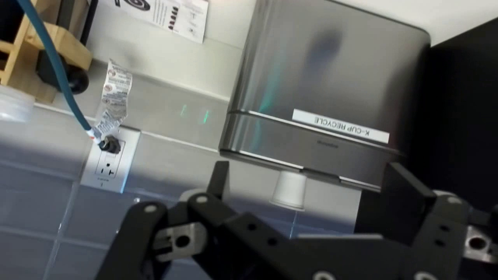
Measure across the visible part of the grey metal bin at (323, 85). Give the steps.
Real size ≈ 21.9 cm
Opposite edges: (239, 69), (410, 115)
Size in pixels = sqrt((410 - 239)^2 + (115 - 69)^2) = 177 px
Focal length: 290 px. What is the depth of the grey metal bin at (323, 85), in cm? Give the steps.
Distance = focal length * real size / size in pixels = 290 * 21.9 / 177 = 35.9 cm
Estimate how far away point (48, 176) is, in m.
0.48
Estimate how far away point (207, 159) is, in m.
0.54
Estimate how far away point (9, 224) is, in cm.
46.0
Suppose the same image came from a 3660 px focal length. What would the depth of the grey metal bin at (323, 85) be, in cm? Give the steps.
Distance = focal length * real size / size in pixels = 3660 * 21.9 / 177 = 452.8 cm
